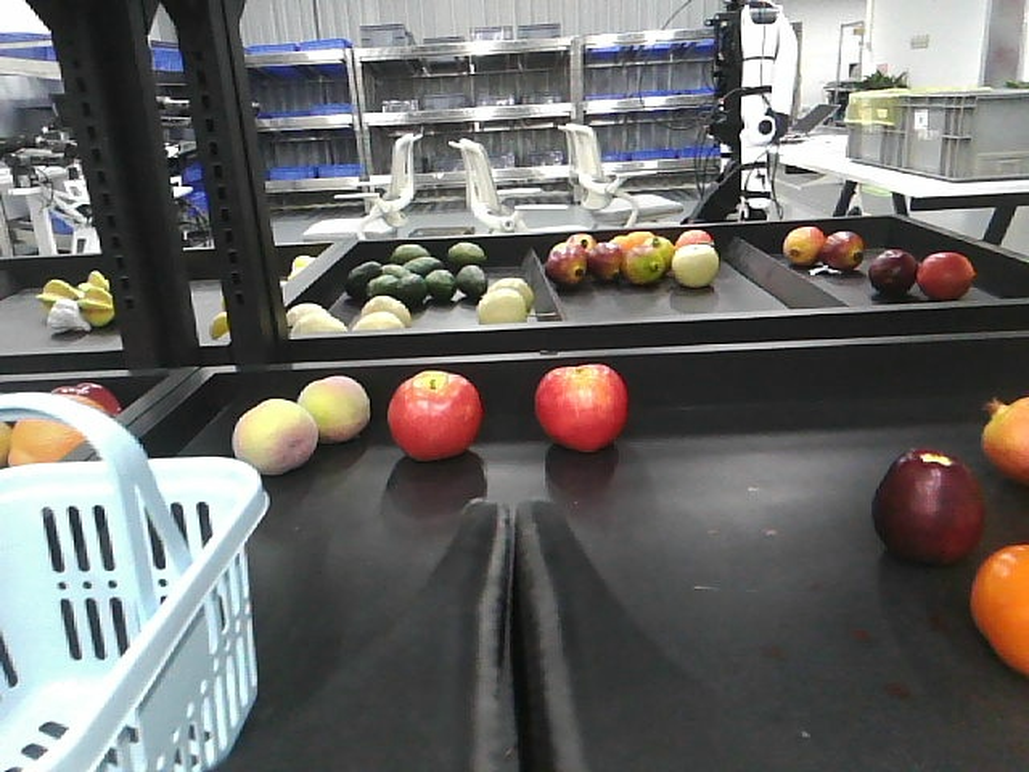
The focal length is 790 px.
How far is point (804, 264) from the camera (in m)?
1.548
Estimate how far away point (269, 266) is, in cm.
97.3
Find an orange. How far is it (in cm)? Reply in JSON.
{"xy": [1002, 578], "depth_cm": 49.2}
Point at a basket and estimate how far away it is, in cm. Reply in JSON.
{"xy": [131, 668], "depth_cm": 31.9}
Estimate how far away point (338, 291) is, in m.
1.498
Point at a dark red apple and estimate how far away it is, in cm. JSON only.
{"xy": [926, 505], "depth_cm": 57.5}
